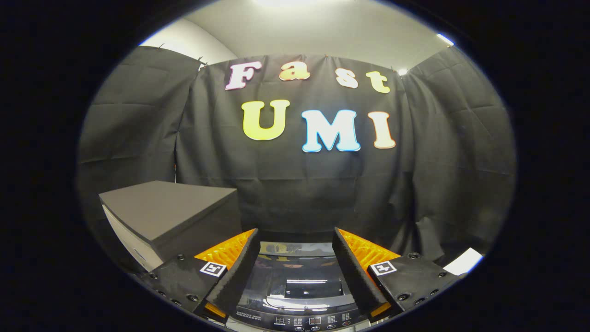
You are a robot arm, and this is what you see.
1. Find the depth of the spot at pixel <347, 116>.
About 35.2 inches
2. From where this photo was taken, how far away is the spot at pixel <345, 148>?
About 35.3 inches
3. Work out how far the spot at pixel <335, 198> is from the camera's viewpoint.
About 35.6 inches
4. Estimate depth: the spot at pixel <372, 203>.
About 35.4 inches
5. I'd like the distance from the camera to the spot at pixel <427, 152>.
About 28.1 inches
